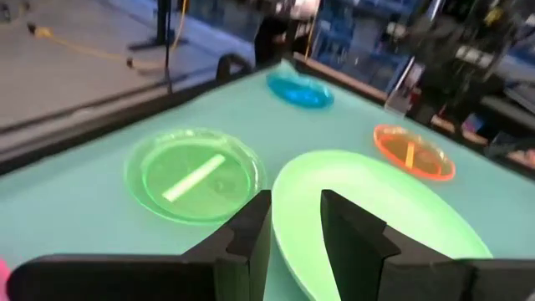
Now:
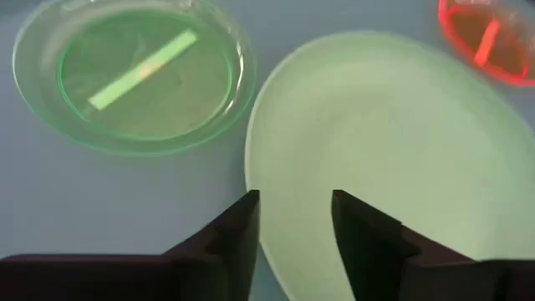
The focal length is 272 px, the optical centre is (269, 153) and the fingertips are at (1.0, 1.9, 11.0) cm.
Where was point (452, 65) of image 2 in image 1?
[387, 167]
